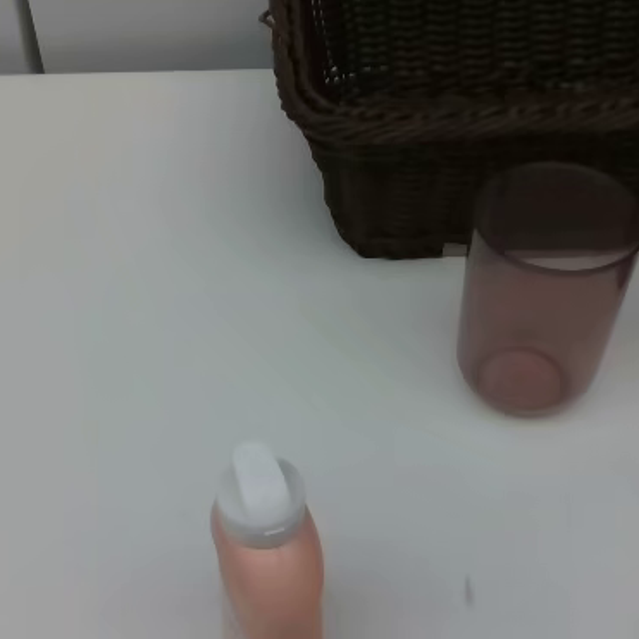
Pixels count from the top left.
What depth would a depth sensor at the camera report for the pink bottle, in centimeters?

31.8

How much does the tumbler measure along its longest side, in centimeters?

10.9

I need the width of the tumbler. Give it in centimeters.

6.4

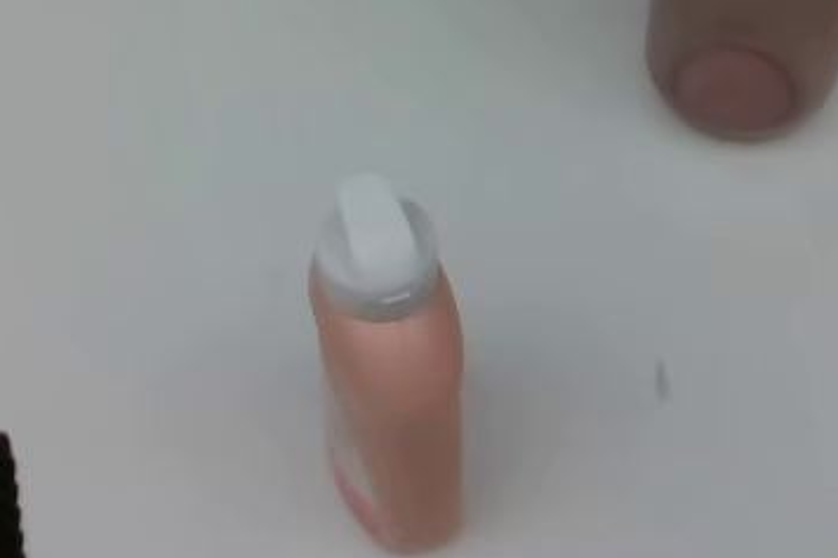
What depth would a depth sensor at the camera report for the pink bottle, in centimeters?

31.9

I need the width of the pink bottle. Give it in centimeters.

3.4

